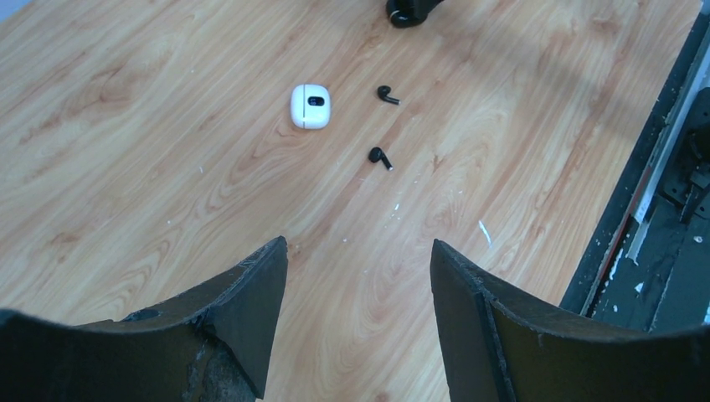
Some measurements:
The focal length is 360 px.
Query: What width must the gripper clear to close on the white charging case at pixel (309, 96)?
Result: 4.4 cm
